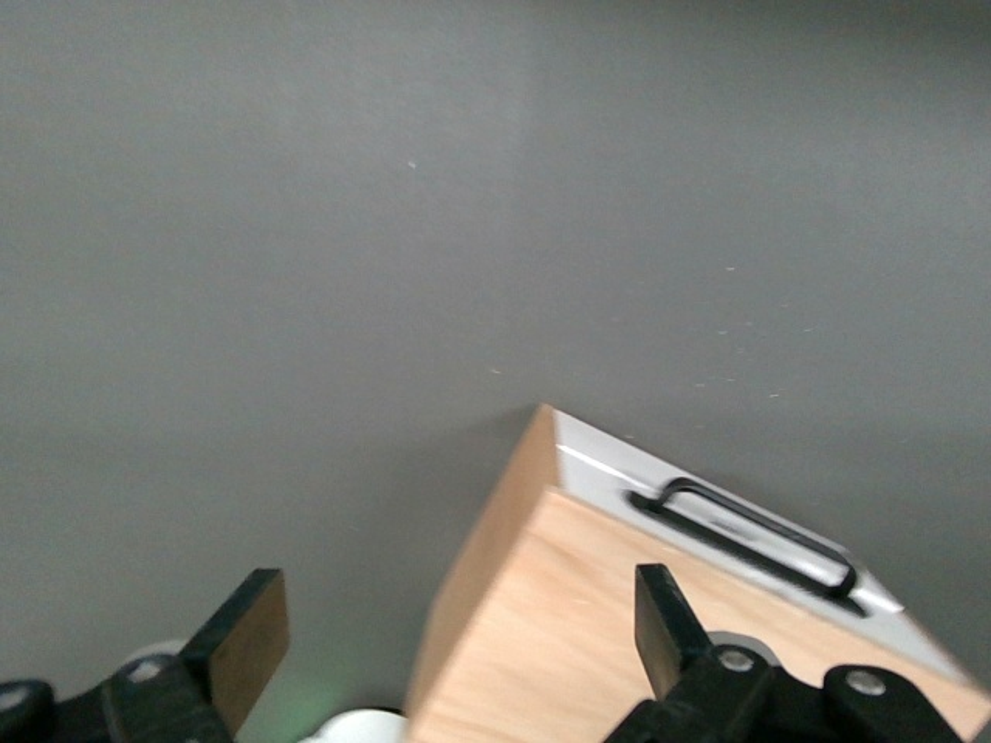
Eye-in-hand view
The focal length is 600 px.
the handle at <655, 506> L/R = right
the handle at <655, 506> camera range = 43.9 cm
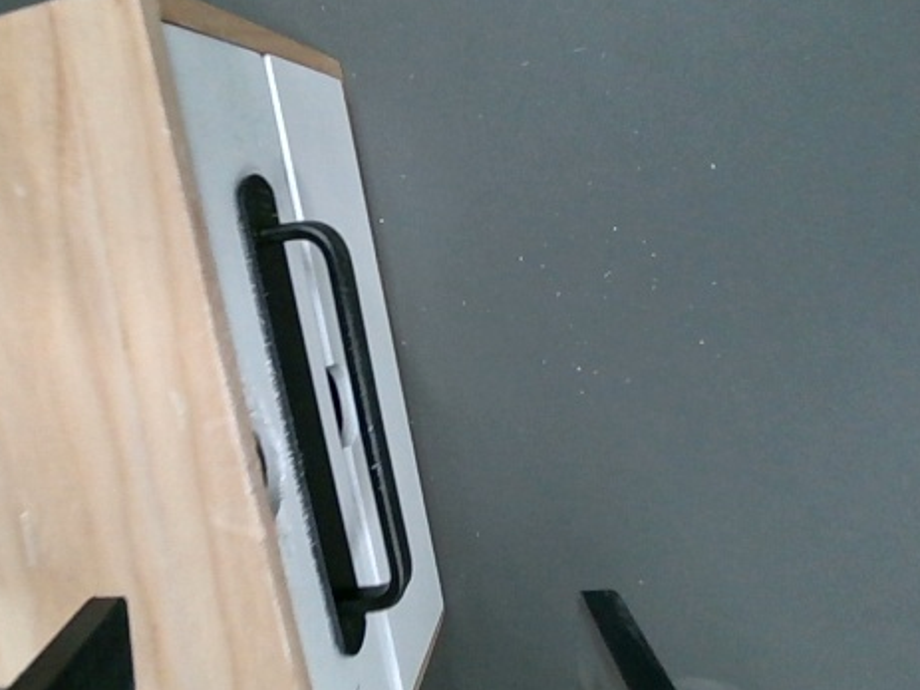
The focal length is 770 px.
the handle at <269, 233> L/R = left
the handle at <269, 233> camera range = 29.8 cm
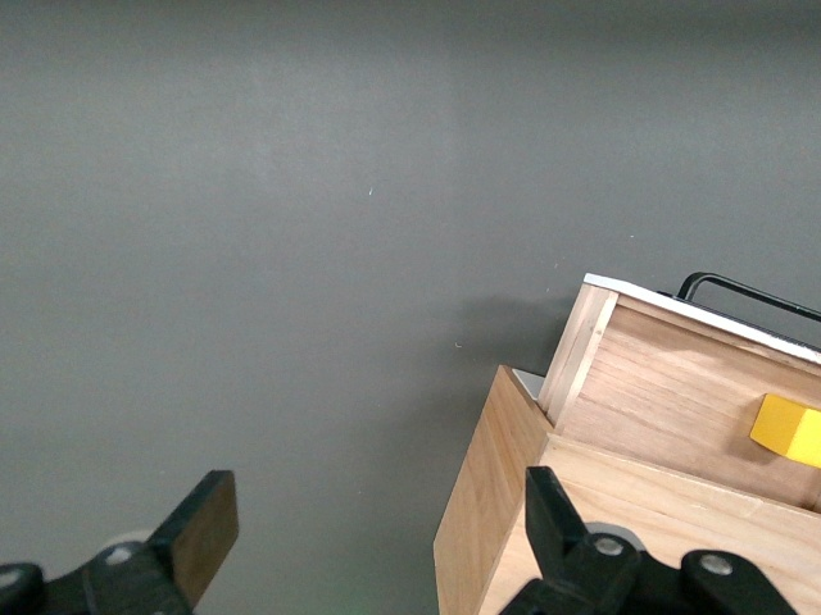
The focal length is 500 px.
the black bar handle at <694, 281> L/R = right
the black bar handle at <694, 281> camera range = 43.0 cm
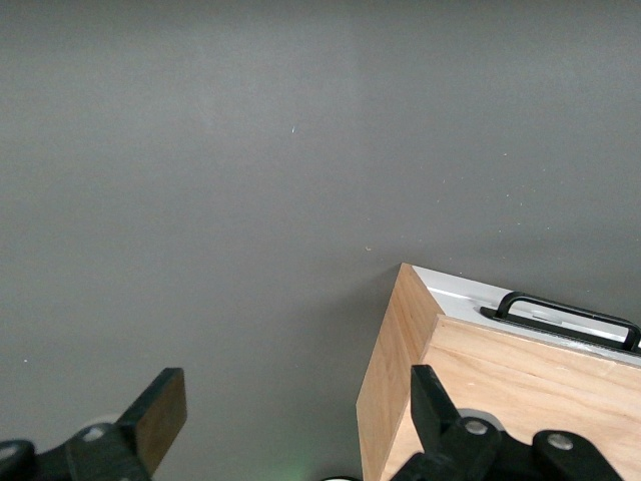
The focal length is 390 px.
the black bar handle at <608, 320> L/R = right
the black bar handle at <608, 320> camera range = 43.4 cm
